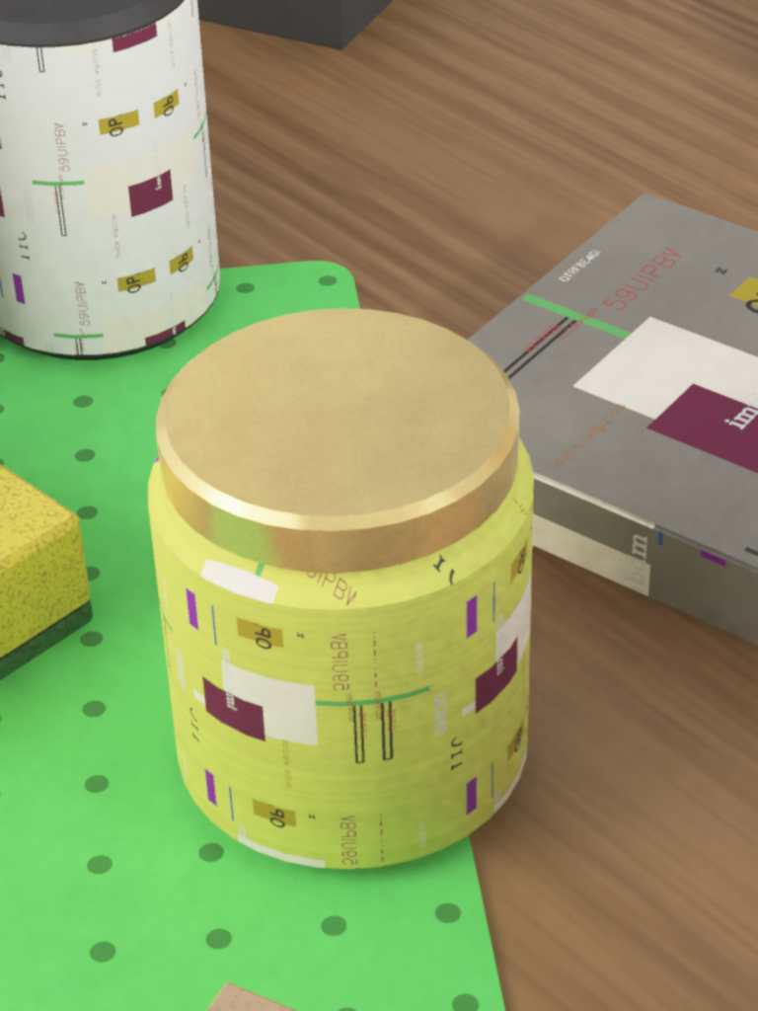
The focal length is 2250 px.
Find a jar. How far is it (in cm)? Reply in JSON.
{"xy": [344, 584], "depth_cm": 45.6}
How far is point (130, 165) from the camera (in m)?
0.63
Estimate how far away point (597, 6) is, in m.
0.84
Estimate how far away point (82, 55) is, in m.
0.60
